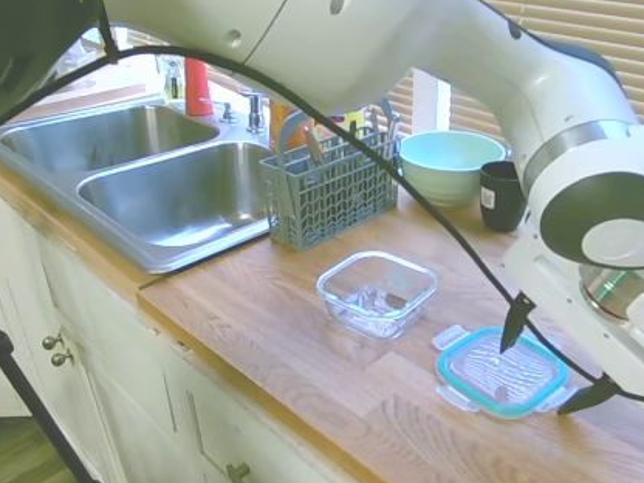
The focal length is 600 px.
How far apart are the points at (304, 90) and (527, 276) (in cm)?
35.4
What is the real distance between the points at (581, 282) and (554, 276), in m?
0.03
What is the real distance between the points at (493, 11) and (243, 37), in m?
0.21
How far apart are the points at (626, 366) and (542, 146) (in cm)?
23.2
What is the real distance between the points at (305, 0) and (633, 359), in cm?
41.6
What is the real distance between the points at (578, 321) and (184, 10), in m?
0.43
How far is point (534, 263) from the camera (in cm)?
56.5
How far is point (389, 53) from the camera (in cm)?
28.3
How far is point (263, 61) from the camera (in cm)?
27.2
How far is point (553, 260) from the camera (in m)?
0.55
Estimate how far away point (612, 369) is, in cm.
53.9
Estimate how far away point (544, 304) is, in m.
0.57
